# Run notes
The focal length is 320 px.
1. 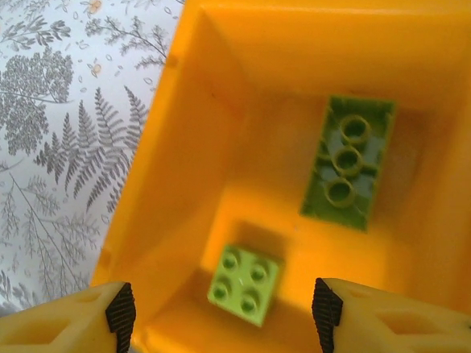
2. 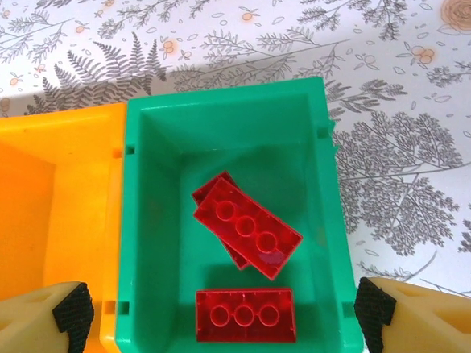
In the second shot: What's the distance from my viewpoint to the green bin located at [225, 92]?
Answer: 18.7 centimetres.
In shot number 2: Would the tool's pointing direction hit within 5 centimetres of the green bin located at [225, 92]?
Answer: Yes.
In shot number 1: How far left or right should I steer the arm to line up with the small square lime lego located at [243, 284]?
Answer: Right 1.1 centimetres.
